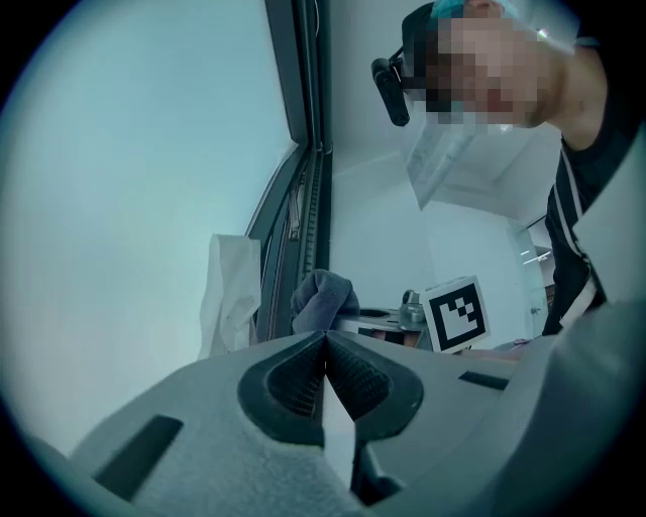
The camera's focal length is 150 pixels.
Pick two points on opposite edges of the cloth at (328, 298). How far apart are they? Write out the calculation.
Real span ≈ 8.7 cm
Opposite edges: (291, 303), (355, 296)
Apparent span = √((355 - 291)² + (303 - 296)²) = 64 px
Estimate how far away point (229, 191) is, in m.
0.236
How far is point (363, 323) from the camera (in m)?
0.161
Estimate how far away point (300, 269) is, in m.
0.276
